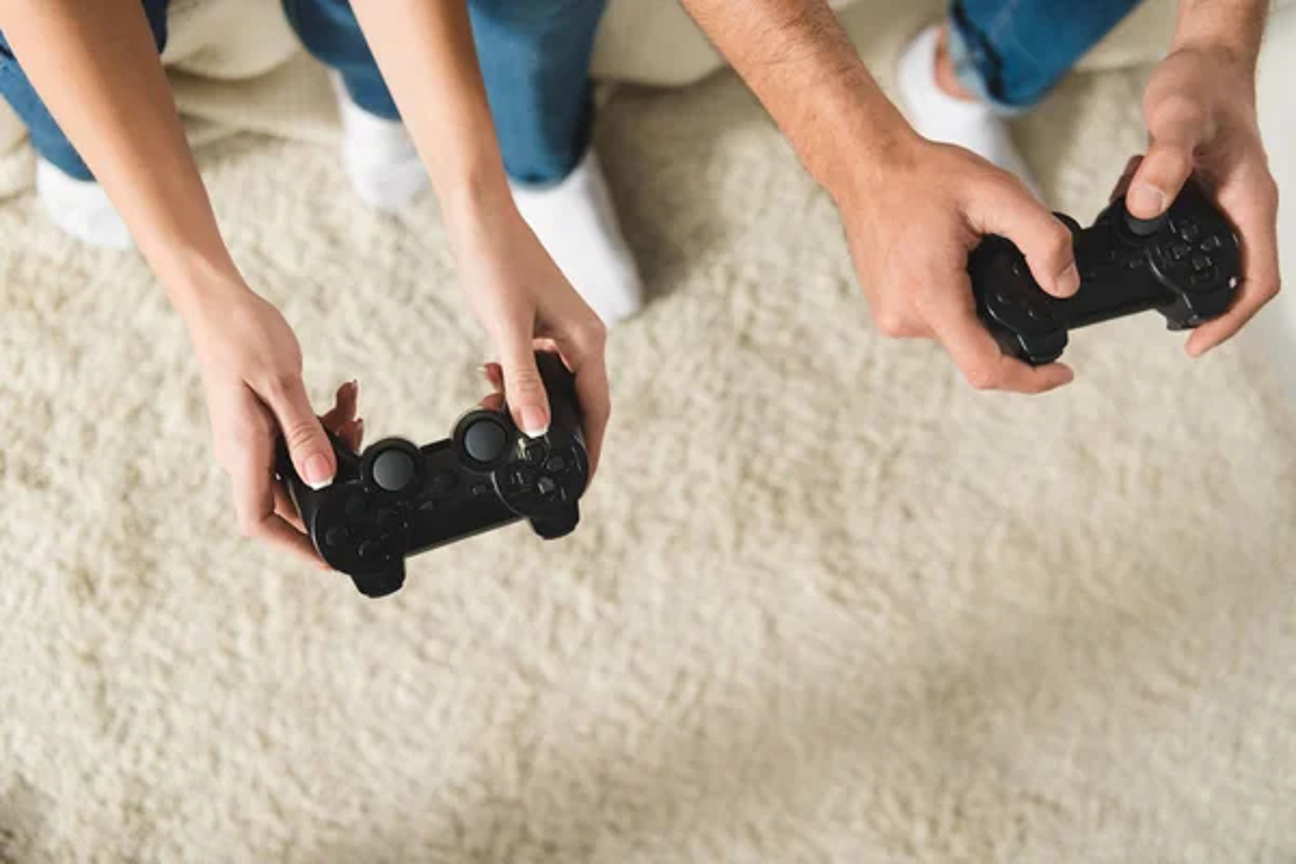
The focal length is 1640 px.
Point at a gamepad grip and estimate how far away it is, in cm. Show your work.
Pixel: (446, 487)
Edges: (309, 534), (584, 441)
Size in the image = sqrt((584 - 309)**2 + (534 - 441)**2) = 290 px
Real size ~ 15.0 cm
Depth = focal length * real size / size in the image = 1640 * 15.0 / 290 = 84.8 cm
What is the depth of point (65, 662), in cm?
113.4
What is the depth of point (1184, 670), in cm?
115.5
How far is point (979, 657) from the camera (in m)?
1.153
